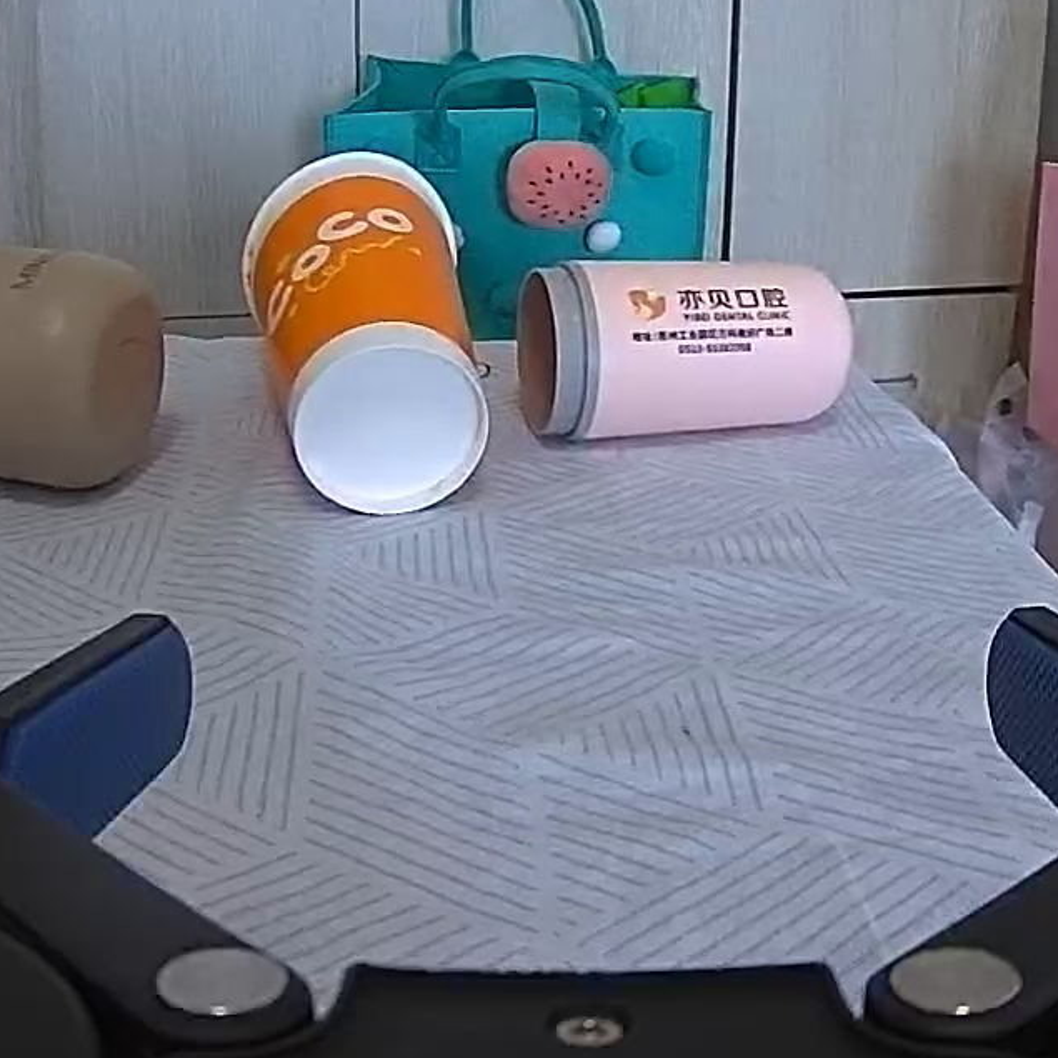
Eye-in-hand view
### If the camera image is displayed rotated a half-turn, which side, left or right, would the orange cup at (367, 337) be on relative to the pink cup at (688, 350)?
right

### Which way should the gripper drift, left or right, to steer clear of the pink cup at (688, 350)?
left

